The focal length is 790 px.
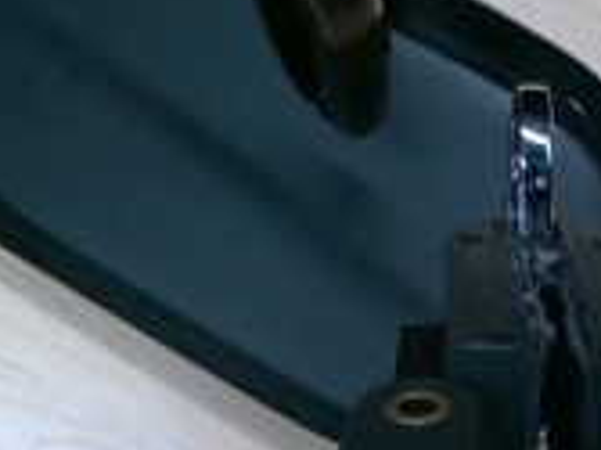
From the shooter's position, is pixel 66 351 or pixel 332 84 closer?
pixel 332 84

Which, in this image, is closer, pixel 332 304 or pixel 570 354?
pixel 570 354

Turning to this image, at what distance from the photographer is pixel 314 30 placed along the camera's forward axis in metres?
0.205

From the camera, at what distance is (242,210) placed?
0.984 ft

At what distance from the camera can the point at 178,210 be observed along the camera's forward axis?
305mm

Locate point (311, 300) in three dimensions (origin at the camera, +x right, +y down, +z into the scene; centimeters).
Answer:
(0.5, 2.7, 28.7)

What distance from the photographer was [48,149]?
32.1 centimetres

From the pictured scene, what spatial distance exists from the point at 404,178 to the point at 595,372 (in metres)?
0.221

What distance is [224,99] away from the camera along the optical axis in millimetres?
313

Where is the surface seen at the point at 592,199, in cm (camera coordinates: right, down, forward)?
(10.8, -1.0, 27.7)

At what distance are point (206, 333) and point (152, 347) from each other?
2.0 centimetres

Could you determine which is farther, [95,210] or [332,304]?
[95,210]

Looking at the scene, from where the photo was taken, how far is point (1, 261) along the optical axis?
314 mm

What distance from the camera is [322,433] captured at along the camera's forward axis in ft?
0.871

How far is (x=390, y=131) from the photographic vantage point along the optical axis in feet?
0.975

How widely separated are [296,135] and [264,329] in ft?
0.243

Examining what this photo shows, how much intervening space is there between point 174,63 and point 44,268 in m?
0.090

